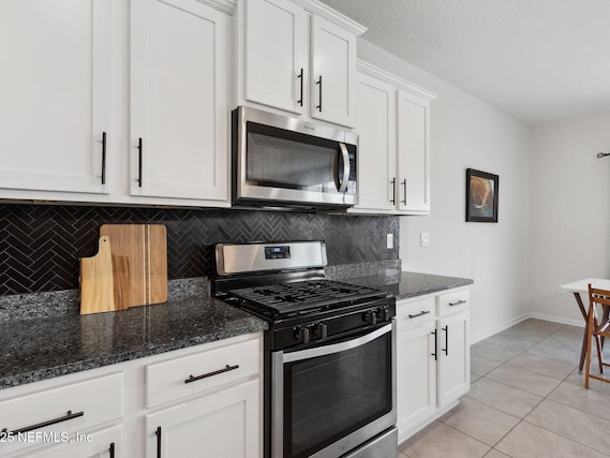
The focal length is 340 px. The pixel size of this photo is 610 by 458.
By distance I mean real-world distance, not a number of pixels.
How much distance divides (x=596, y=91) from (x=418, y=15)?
2624mm

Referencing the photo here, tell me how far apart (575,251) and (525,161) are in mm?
1365

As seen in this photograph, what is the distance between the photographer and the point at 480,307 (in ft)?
12.4

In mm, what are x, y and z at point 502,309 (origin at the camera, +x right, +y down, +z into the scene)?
(2485, 1013, 4151)

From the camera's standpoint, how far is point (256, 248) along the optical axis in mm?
1882

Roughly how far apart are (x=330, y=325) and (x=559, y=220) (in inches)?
177

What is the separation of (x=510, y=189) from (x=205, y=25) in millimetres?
4247

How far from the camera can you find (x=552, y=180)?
14.8 ft

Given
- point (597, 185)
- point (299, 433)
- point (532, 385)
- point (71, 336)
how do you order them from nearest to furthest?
point (71, 336) < point (299, 433) < point (532, 385) < point (597, 185)

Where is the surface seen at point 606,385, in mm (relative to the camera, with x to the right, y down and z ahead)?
(2450, 1273, 2649)

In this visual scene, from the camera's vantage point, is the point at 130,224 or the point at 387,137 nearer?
the point at 130,224

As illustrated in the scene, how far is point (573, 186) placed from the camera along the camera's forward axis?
14.1 ft

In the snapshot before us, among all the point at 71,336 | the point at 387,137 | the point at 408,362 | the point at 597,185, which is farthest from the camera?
the point at 597,185

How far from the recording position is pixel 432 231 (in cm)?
315

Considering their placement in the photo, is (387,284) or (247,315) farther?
(387,284)

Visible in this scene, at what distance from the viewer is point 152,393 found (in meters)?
1.08

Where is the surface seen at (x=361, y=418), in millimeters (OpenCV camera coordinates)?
(277, 918, 1621)

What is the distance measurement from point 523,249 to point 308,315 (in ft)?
14.5

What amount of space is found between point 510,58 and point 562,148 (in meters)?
2.35

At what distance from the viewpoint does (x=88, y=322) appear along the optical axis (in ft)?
4.36

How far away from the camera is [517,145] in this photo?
446cm

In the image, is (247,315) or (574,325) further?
(574,325)

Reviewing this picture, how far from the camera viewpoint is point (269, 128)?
163cm
